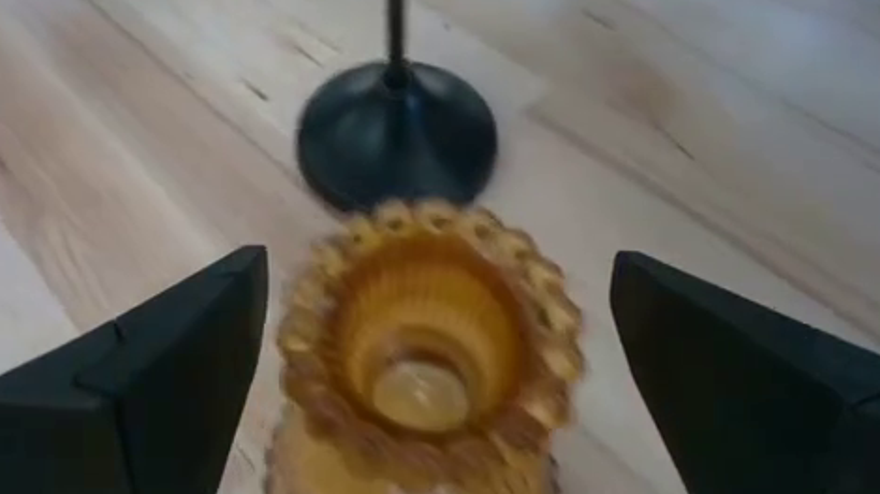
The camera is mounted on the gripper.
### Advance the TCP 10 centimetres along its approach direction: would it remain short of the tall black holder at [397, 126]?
Nope.

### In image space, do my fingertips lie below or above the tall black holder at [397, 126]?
Below.

